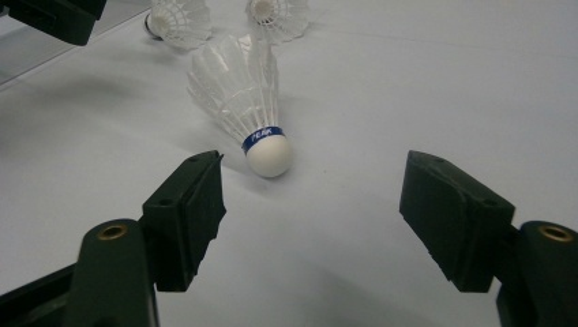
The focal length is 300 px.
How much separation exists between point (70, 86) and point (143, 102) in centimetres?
9.8

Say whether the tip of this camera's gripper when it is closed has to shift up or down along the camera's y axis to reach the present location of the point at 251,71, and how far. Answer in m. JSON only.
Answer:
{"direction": "up", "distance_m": 0.060}

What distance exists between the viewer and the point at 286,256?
5.47 inches

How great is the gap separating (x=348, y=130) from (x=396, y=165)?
0.040m

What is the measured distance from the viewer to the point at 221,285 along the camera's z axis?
133 millimetres

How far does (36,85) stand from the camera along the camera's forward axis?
29.2cm

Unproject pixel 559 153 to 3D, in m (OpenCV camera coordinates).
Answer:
(0.151, -0.006, 0.164)

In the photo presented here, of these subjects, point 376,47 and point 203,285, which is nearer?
point 203,285

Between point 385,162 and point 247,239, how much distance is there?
89 mm

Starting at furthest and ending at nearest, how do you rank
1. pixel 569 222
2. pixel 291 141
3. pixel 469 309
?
pixel 291 141 > pixel 569 222 > pixel 469 309

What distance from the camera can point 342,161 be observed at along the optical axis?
0.576ft

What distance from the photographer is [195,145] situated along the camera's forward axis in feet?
0.660

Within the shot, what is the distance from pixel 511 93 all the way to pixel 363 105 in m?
0.102

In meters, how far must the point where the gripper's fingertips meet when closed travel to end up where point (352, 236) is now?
0.047

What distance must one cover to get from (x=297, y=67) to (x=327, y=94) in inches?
1.95

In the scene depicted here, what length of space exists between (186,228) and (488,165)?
0.165 metres

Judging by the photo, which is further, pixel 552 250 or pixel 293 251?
pixel 293 251

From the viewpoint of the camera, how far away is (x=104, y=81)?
0.919 feet

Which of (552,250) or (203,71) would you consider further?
(203,71)

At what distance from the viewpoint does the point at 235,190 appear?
170 mm

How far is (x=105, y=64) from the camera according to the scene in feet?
0.998

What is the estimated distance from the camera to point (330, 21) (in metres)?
0.313

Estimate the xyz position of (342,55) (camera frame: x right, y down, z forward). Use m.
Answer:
(0.048, -0.096, 0.261)

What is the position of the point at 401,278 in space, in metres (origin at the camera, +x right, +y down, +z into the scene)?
(0.048, 0.050, 0.127)

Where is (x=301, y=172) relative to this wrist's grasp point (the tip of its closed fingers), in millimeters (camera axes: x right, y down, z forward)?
(-1, -1, 61)

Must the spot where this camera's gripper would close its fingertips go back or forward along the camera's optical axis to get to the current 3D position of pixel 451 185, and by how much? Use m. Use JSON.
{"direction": "back", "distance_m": 0.039}

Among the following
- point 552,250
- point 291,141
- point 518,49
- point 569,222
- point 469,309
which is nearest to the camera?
point 552,250
